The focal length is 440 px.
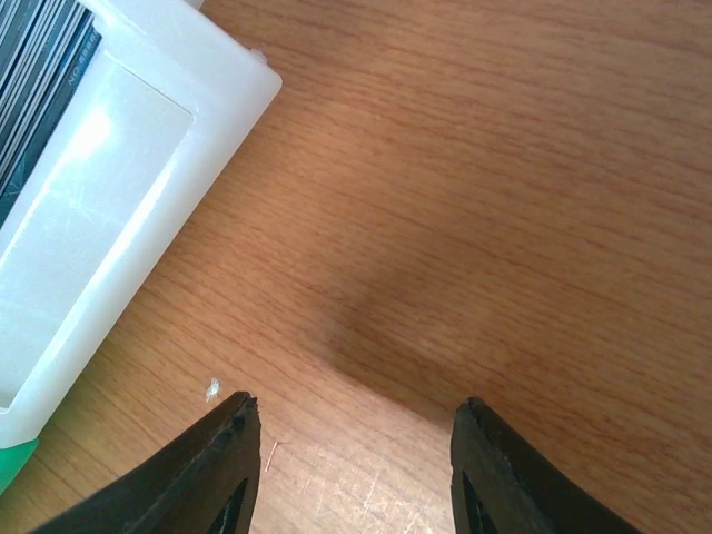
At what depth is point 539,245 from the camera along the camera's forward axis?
88 millimetres

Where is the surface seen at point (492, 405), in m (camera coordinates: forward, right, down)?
(0.094, 0.030, 0.030)

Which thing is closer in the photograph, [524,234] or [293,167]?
[524,234]

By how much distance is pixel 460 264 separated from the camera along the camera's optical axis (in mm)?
95

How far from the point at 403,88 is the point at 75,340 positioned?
0.114 m

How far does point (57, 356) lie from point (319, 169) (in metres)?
0.095

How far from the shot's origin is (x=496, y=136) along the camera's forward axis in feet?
0.297

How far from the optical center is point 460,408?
0.291 feet

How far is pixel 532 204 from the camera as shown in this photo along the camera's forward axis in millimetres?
89

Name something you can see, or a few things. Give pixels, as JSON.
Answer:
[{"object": "white bin", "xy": [99, 188]}]

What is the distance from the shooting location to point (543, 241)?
8.8 centimetres

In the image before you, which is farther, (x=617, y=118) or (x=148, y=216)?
(x=148, y=216)

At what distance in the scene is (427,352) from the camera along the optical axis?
0.099 metres

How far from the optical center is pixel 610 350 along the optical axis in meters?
0.084

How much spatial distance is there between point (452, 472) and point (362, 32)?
0.104 m

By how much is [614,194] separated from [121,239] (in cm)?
11.6

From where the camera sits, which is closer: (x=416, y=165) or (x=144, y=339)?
(x=416, y=165)

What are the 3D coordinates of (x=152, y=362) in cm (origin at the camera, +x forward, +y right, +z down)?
(13.6, -6.4, 3.1)
